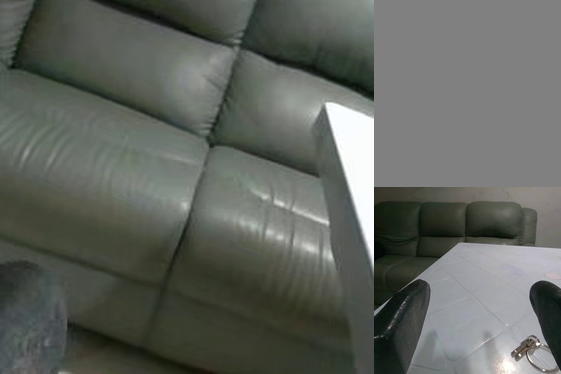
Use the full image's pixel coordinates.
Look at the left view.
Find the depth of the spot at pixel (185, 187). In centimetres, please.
about 102.9 centimetres
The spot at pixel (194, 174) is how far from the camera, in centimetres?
about 109.1 centimetres
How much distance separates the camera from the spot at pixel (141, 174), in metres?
about 1.016 metres
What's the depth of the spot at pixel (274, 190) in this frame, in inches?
about 43.5 inches
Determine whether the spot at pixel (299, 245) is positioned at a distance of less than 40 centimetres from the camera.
no
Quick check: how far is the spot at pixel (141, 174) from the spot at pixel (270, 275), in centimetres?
about 26.6 centimetres
